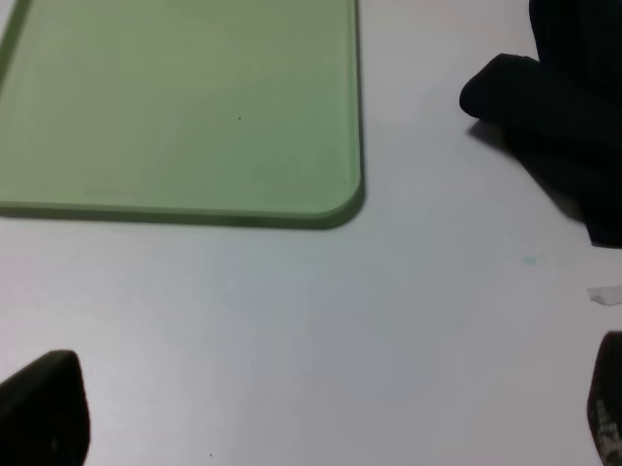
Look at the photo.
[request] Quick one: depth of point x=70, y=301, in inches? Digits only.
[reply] 15
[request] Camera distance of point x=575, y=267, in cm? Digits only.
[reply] 40
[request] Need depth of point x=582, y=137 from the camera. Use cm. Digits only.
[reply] 40
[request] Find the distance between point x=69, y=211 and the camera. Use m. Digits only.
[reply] 0.40
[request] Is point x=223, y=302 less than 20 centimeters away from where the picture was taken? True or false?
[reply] False.
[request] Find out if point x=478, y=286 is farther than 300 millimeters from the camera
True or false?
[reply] True.
